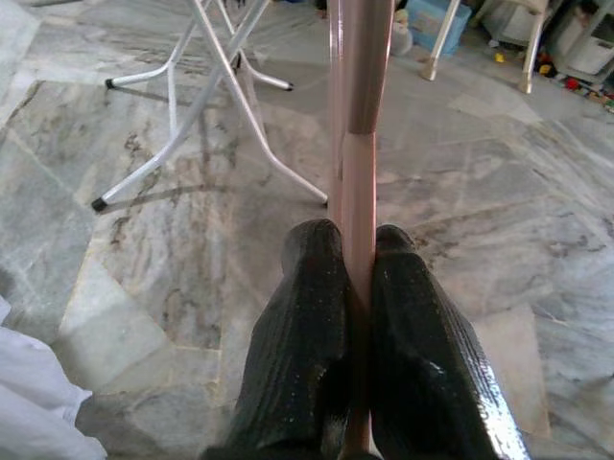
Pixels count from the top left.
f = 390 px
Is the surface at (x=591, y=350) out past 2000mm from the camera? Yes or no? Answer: no
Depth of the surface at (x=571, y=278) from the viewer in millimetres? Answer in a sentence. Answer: The range from the camera to the surface at (x=571, y=278) is 1166mm.
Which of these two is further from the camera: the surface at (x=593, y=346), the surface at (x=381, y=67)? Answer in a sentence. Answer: For the surface at (x=593, y=346) versus the surface at (x=381, y=67), the deeper object is the surface at (x=593, y=346).
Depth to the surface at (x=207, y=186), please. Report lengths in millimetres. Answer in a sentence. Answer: The z-distance from the camera to the surface at (x=207, y=186) is 1075mm.
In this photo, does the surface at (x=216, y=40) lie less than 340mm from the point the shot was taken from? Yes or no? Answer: no
